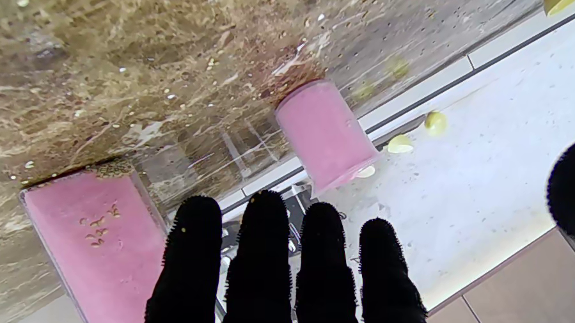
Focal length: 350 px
Q1. For my lab report, what is the width of the pink container at (336,151)?
(a) 230 mm
(b) 112 mm
(c) 471 mm
(d) 55 mm
A1. d

Q2. Figure out the length of the pink container at (336,151).
(a) 53 mm
(b) 126 mm
(c) 82 mm
(d) 35 mm
A2. c

